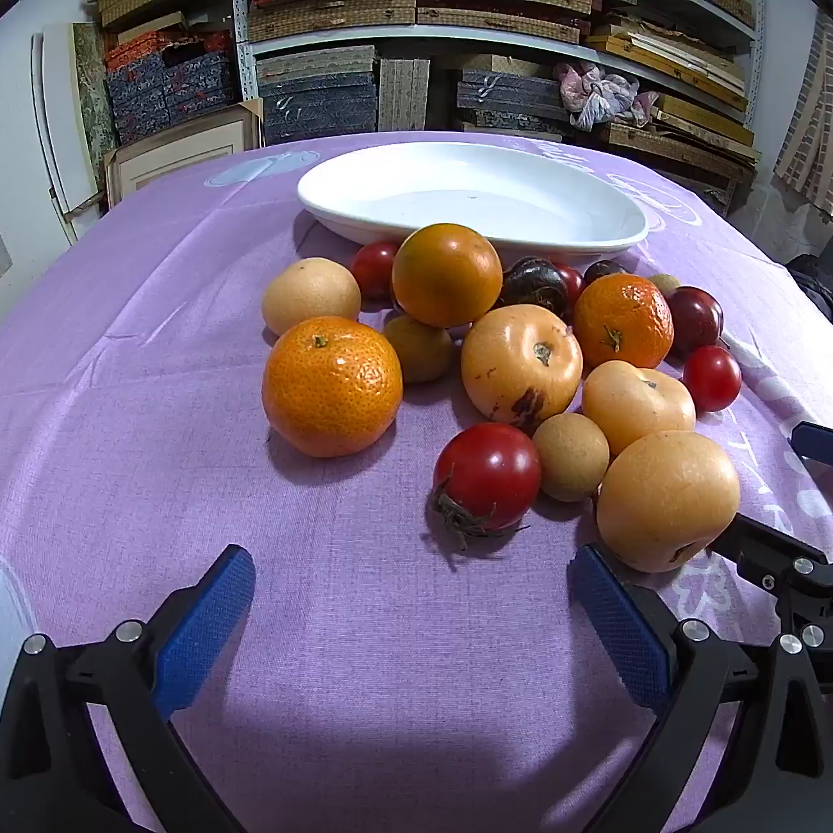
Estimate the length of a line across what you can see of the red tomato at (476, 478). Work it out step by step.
Actual size ≈ 3.0 cm
Edges: (433, 475), (538, 483)
Size in the image = √((538 − 433)² + (483 − 475)²) = 105 px
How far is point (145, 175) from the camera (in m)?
0.92
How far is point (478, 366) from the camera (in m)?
0.13
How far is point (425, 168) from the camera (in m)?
0.31
